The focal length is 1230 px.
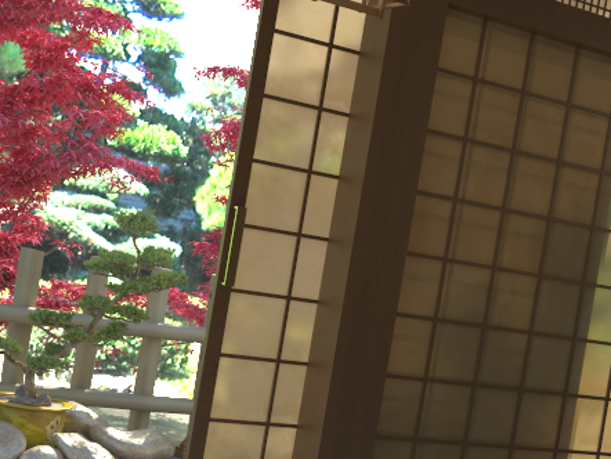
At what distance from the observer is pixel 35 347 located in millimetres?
10669

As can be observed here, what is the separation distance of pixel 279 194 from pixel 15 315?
2612 mm

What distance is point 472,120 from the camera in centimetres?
503

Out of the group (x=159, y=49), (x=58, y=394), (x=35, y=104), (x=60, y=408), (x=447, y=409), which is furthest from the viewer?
(x=159, y=49)

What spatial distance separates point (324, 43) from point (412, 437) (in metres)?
1.63

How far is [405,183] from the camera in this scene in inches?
188

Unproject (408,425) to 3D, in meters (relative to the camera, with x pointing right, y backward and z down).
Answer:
(0.42, -4.98, 0.80)

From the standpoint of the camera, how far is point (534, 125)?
5188 mm

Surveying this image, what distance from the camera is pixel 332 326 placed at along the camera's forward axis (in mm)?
4718

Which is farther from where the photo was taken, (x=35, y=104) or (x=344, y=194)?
(x=35, y=104)

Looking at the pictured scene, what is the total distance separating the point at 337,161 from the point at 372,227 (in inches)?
12.8

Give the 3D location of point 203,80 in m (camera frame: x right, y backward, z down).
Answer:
(-0.91, -11.06, -1.33)

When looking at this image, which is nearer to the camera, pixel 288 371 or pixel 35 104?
pixel 288 371

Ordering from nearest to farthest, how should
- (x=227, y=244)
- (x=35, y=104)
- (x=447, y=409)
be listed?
(x=227, y=244)
(x=447, y=409)
(x=35, y=104)

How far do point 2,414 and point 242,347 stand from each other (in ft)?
6.68

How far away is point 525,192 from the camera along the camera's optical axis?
17.0ft

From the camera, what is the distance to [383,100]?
15.4ft

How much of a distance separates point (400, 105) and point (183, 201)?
255 inches

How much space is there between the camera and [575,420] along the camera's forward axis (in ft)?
17.8

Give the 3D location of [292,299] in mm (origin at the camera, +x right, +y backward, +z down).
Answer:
(-50, -4797, 274)

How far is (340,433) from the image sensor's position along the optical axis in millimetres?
4714

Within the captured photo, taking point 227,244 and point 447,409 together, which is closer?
point 227,244

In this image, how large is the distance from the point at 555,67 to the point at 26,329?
338 centimetres
